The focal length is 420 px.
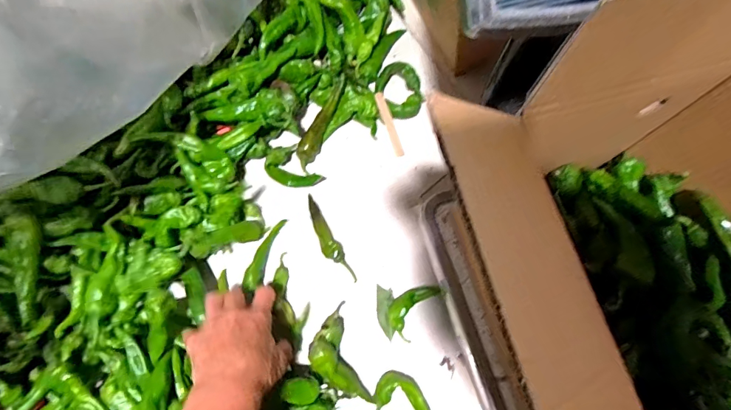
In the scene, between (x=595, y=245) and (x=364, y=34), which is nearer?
(x=595, y=245)

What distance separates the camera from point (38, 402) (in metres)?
0.441

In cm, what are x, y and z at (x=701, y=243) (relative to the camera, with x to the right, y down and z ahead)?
(27.8, 3.2, 34.4)

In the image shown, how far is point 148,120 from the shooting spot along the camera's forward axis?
0.482 m

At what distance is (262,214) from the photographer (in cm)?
55.2

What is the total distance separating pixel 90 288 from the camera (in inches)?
17.08

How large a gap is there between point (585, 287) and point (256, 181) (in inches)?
17.22

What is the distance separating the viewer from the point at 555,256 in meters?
0.244

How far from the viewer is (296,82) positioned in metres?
0.557

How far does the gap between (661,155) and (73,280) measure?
1.947 feet

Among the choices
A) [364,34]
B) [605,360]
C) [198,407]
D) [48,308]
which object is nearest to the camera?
[605,360]

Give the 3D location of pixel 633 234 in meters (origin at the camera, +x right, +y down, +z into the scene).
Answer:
(0.230, 0.026, 0.358)

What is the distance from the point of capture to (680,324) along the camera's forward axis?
32.2cm

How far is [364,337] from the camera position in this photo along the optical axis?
0.510 m

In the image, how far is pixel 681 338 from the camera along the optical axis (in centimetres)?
31.8

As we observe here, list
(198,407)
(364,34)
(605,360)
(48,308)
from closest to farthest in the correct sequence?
(605,360) → (198,407) → (48,308) → (364,34)

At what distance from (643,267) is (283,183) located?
0.401m

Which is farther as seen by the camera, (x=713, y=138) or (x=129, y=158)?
(x=129, y=158)

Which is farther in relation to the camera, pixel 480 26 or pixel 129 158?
pixel 129 158

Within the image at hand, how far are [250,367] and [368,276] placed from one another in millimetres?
202

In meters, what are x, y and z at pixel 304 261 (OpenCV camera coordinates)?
(-0.078, 0.072, 0.533)

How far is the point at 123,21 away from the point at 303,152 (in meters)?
0.238

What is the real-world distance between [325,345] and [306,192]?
20.1cm
